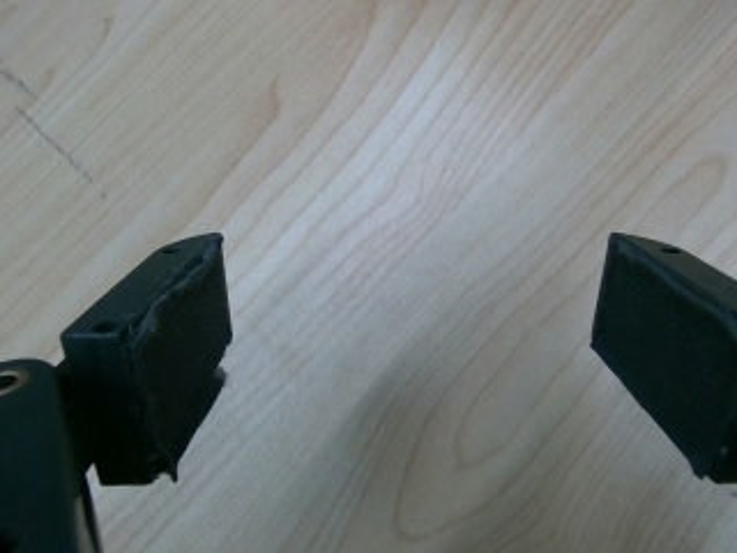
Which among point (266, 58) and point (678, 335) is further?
point (266, 58)

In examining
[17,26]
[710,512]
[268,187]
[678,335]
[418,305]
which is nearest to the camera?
[678,335]

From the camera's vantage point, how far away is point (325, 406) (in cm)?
13.1

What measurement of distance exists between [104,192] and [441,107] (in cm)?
12.0

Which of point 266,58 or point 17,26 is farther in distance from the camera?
point 17,26

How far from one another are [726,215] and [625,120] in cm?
3.7

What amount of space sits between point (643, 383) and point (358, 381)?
0.069 meters

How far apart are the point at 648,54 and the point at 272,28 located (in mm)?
130

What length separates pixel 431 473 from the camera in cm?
11.8

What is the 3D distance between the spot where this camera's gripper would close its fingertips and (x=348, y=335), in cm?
3.3

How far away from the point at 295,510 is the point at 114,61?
0.615 feet

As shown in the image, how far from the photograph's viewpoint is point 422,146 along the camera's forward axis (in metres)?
0.153

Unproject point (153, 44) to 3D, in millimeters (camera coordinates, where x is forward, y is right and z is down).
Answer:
(202, -87, -94)

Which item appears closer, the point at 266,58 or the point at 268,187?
the point at 268,187

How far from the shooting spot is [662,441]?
109mm

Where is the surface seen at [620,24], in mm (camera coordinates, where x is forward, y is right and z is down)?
(153, 78, -78)

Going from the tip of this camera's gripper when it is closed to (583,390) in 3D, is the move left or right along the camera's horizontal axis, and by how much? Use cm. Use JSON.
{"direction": "right", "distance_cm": 3.9}

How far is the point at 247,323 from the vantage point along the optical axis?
14.5 cm

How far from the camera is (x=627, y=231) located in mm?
129

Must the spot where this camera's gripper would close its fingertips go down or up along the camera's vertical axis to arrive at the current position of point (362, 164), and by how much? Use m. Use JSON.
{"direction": "up", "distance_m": 0.037}

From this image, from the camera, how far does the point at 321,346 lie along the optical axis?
0.450 ft

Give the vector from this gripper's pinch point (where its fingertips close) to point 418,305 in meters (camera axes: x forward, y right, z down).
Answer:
(0.023, 0.001, 0.006)

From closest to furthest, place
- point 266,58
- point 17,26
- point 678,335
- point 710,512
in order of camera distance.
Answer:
point 678,335
point 710,512
point 266,58
point 17,26

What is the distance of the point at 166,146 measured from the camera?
0.179 meters

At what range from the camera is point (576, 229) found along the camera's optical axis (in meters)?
0.132

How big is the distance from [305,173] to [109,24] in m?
0.130

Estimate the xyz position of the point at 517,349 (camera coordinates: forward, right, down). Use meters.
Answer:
(0.124, 0.037, 0.018)
